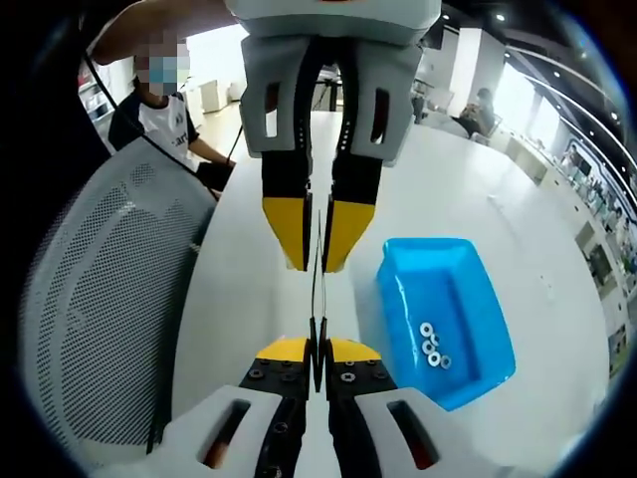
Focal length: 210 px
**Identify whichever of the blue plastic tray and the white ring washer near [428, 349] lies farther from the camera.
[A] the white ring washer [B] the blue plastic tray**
B

